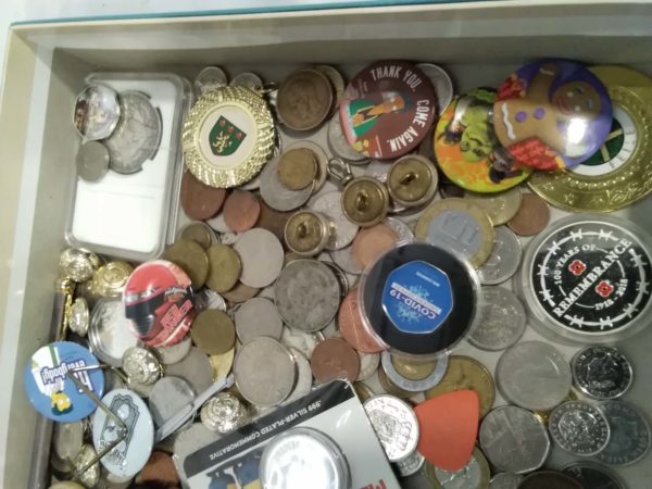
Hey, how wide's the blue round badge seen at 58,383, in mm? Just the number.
33
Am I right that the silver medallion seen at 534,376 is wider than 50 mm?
No.
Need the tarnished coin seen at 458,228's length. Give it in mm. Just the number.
28
